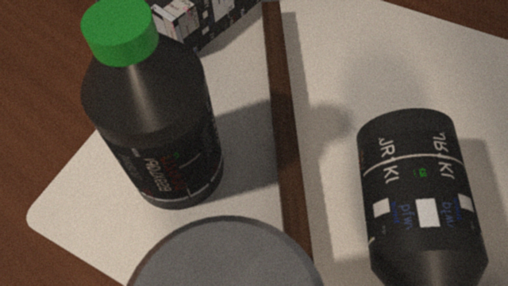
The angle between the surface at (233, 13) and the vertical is 0 deg.
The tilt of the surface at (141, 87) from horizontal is 56 deg.
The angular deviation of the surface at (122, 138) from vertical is 0 deg.
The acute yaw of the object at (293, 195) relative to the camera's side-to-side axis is 87 deg.
